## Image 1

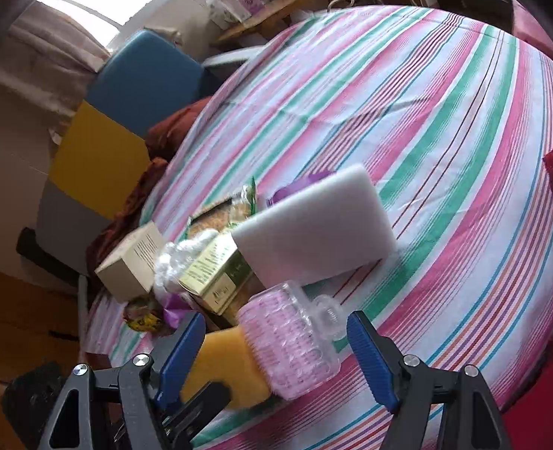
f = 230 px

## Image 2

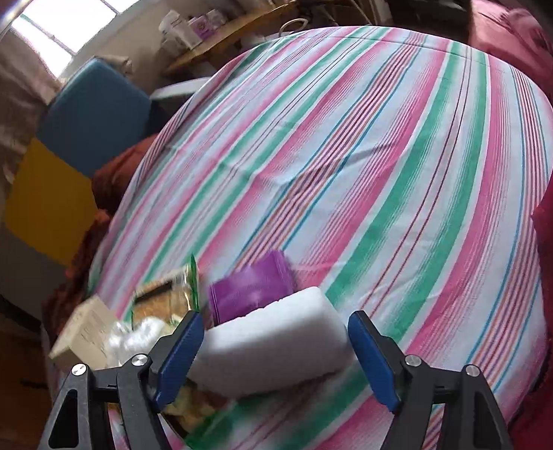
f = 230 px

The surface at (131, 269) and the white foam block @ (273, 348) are 0.24 m apart.
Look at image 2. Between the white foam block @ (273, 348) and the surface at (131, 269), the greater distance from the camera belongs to the surface at (131, 269).
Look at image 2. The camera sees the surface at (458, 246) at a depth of 0.11 m.
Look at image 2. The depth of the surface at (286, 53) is 0.33 m.
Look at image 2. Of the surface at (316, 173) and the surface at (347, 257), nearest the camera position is the surface at (347, 257).
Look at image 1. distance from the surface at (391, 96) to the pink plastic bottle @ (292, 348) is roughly 0.24 m
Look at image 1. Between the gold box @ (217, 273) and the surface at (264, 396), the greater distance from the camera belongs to the gold box @ (217, 273).
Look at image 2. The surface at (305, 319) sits 0.09 m from the camera.
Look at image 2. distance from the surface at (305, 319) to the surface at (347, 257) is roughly 0.06 m
